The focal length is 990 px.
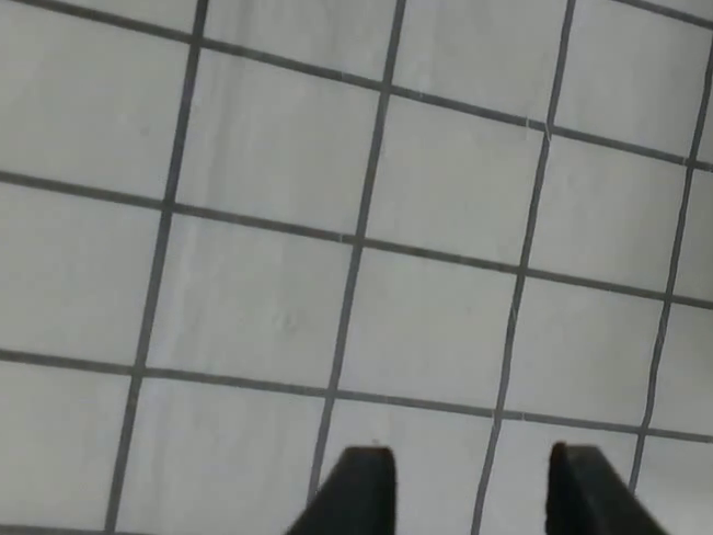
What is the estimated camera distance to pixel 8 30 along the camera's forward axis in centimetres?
22.7

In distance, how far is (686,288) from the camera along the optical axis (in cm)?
28.4

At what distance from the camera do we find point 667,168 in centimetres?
27.8

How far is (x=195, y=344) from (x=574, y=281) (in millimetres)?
105

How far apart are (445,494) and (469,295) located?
5.5 cm

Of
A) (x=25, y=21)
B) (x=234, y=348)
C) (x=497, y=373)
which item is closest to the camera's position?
(x=25, y=21)

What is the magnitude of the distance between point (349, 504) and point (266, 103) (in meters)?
0.161

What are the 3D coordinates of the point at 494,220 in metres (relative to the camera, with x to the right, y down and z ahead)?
(0.037, -0.013, 0.265)

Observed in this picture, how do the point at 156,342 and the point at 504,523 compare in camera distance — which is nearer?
the point at 156,342

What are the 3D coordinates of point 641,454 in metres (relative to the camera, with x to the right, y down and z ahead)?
(0.084, 0.055, 0.286)

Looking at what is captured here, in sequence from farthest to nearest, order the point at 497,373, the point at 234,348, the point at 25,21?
the point at 497,373, the point at 234,348, the point at 25,21

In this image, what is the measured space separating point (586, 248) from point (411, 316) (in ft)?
0.180

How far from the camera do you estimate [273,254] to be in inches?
9.81

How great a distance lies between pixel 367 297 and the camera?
0.843 feet

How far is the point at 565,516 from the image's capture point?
0.099 m

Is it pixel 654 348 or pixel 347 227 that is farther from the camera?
pixel 654 348

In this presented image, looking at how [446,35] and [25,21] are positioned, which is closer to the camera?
[25,21]

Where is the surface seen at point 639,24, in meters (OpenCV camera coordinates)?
(0.079, -0.068, 0.270)

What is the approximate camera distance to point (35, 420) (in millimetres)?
238

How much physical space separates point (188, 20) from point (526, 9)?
88mm

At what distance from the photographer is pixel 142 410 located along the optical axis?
244 millimetres

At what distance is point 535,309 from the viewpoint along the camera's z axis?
0.271 metres

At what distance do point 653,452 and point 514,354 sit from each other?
2.22 inches
